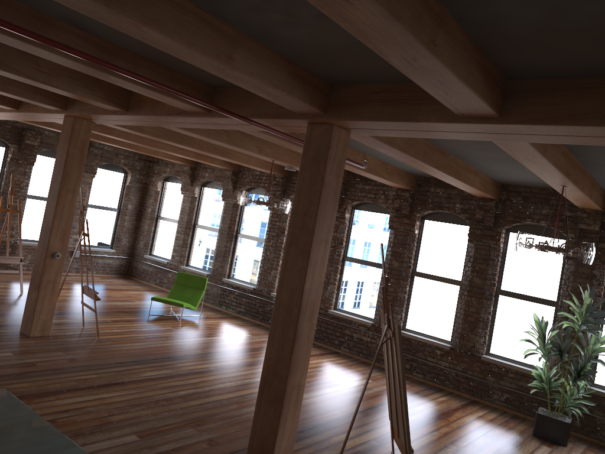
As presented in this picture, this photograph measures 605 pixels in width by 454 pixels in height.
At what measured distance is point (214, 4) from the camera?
3196 mm

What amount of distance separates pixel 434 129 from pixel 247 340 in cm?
631

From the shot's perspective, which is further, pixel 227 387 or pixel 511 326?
pixel 511 326

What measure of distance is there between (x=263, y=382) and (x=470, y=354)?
4.79m

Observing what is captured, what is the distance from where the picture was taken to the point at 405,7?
237 cm

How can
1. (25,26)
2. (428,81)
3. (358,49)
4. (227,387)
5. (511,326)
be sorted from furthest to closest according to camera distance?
(511,326) → (227,387) → (25,26) → (358,49) → (428,81)

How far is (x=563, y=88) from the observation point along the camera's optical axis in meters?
3.34

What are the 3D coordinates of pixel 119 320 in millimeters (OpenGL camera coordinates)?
(-3161, -2020, -9017)

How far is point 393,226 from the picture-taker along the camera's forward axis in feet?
30.9

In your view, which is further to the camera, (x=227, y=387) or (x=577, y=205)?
(x=577, y=205)

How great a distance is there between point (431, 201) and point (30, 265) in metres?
8.94

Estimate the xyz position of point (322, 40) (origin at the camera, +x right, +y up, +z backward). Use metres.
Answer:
(0.14, 1.07, -3.47)

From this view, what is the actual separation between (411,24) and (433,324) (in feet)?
23.8

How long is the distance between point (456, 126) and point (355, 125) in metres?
0.91

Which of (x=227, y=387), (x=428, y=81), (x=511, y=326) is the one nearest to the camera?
(x=428, y=81)

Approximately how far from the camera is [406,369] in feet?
29.0

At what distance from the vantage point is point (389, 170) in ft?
27.5

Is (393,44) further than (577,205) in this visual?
No

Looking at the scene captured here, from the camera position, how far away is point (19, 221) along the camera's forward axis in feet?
32.1

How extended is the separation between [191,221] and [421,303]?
6.18 m

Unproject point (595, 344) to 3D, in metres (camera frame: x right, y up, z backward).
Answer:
(3.82, -1.84, -6.82)

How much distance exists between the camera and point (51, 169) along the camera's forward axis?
12.1 m

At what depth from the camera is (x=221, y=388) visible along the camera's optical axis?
651cm
